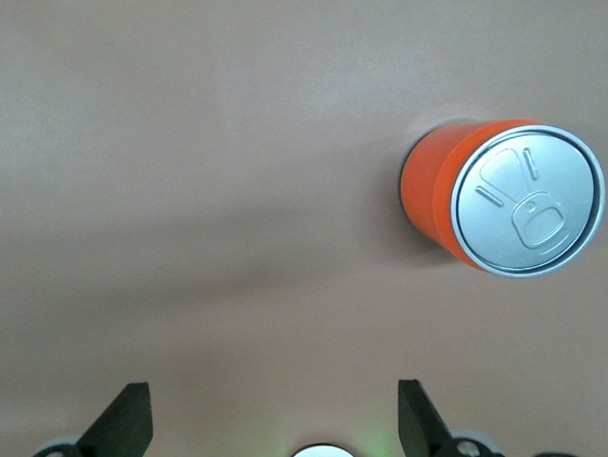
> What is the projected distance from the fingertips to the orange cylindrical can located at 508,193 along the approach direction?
27.9 cm
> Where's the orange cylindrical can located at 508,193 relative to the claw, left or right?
right
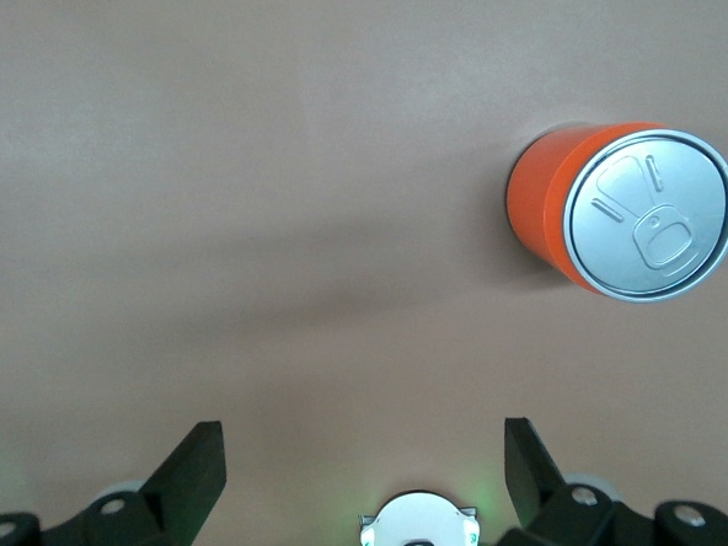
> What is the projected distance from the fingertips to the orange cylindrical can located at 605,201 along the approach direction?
28.0 cm
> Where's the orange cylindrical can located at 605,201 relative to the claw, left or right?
right
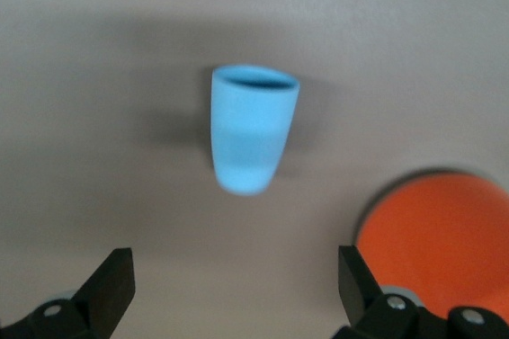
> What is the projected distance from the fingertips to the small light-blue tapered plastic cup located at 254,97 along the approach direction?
12.4 cm
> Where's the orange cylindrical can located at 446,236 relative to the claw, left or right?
right
